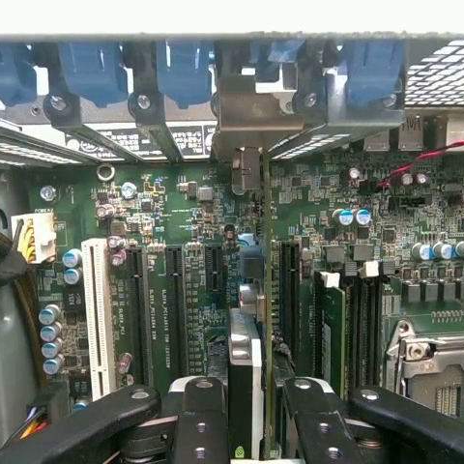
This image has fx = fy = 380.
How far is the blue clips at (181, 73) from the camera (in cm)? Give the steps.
Physical span ≈ 1.2 cm
Opposite edges: (158, 73), (211, 73)
Span in the image = 211 - 158 = 53 px
Distance = focal length * physical span / span in the image = 380 * 1.2 / 53 = 8.6 cm
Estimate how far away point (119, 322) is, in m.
0.213
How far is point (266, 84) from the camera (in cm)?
9.7
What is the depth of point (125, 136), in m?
0.202
